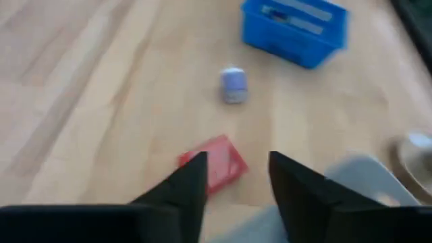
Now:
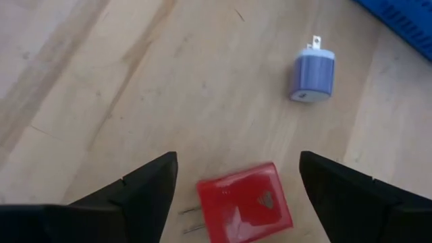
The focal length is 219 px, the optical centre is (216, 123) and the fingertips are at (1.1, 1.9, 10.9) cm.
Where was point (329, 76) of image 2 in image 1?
[243, 81]
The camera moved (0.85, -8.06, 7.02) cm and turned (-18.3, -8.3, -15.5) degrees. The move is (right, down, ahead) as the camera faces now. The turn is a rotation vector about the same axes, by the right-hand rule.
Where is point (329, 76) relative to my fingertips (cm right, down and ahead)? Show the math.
In image 1: (243, 81)
Lens distortion: small
Corrected for the turn = (243, 81) rotated by (18.3, 8.3, 15.5) degrees = (304, 14)
Shift in y = 14 - 76 = -62 px
Pixels from centre = 14 - 123 = -109 px
Depth = (focal length × move down - pixels from centre × move ahead) / shift = (219 × (-8.06) - (-109) × 7.02) / (-62) = (-1765.14 - (-765.18)) / (-62) = -999.96 / (-62) = 16.1 cm
Right of the camera = (x - centre x) × depth / focal length = (329 - 216) × 16.1 / 219 = 8.3 cm
Down from the camera = (y - centre y) × depth / focal length = (76 - 123) × 16.1 / 219 = -3.5 cm
From the fingertips = (right, down, depth) - fingertips = (8.3, -3.5, 16.1) - (1.1, 1.9, 10.9) = (7.2, -5.4, 5.2) cm
Between the fingers? no
